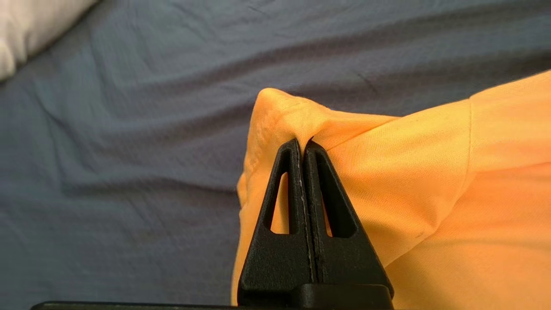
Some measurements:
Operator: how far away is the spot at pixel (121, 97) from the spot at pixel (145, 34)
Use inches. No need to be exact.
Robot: 4 inches
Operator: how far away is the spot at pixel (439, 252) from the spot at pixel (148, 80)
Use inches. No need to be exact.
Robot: 11 inches
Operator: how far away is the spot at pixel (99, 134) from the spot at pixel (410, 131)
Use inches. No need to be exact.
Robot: 11 inches
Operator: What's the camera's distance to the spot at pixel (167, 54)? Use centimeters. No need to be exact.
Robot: 31 centimeters
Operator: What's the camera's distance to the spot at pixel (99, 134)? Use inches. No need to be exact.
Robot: 10 inches
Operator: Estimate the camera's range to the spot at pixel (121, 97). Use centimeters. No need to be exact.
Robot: 28 centimeters
